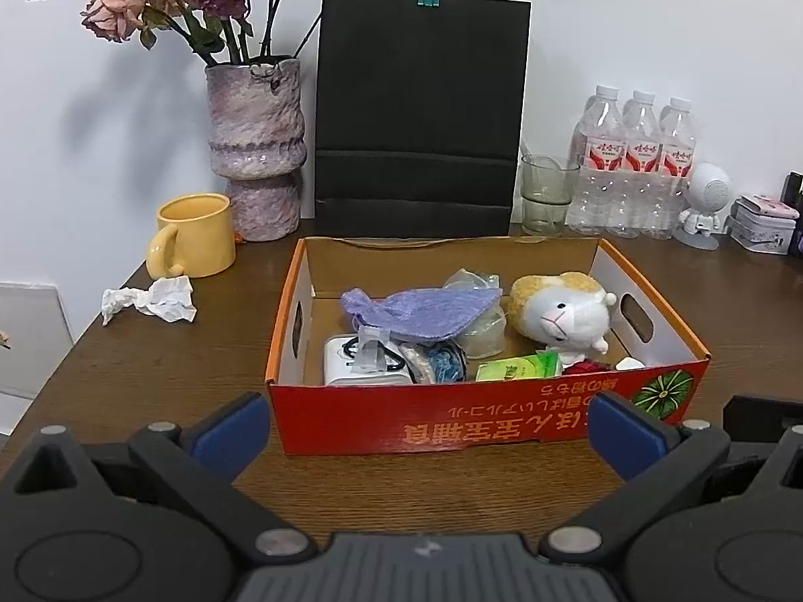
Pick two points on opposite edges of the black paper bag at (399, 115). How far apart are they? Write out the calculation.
Actual size ≈ 25.1 cm
Edges: (316, 111), (520, 122)
Apparent size = √((520 − 316)² + (122 − 111)²) = 204 px
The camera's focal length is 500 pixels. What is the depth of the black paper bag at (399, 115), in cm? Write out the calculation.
Distance from the camera = focal length × actual size ÷ apparent size = 500 × 25.1 ÷ 204 = 61.5 cm
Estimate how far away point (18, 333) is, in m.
0.83
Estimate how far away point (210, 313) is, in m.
0.50
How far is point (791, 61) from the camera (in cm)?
65.5
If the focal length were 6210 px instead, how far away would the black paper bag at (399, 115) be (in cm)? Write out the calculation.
Distance from the camera = focal length × actual size ÷ apparent size = 6210 × 25.1 ÷ 204 = 764.1 cm
